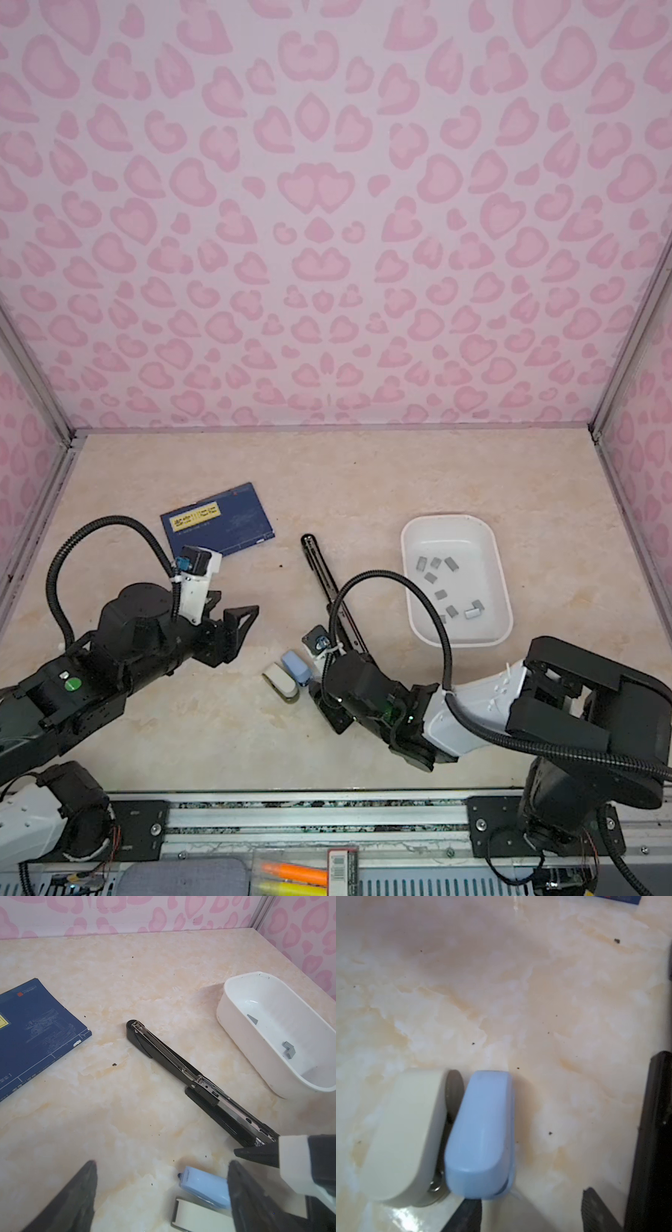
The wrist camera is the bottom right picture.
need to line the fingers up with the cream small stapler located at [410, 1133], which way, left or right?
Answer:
left
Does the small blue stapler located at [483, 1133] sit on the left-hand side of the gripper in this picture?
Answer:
yep
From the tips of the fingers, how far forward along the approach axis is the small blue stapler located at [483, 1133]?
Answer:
about 0.8 centimeters
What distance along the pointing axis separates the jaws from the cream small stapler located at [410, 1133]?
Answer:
about 0.7 centimeters
